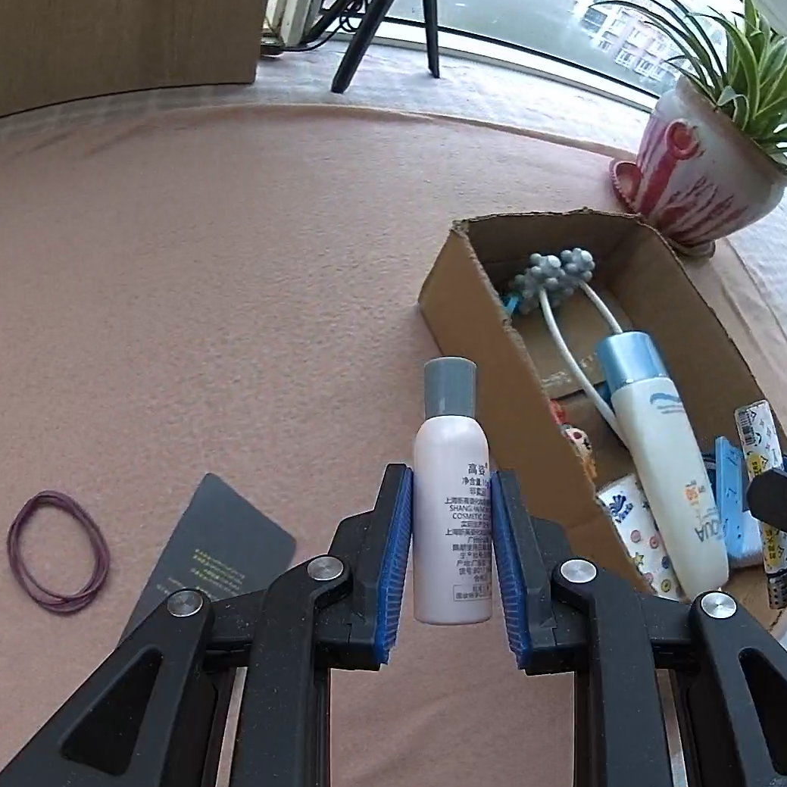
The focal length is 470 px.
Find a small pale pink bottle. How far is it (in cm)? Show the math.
Location: (452, 522)
Edge pixels: (413, 491), (489, 491)
Span in pixels = 489 - 413 = 76 px
Physical span ~ 1.8 cm
Distance = focal length * physical span / span in pixels = 470 * 1.8 / 76 = 11.1 cm
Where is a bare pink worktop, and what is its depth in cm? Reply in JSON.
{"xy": [145, 310], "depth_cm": 20.4}
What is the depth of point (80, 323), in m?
0.19
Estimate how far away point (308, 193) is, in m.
0.29
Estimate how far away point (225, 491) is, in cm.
17.8
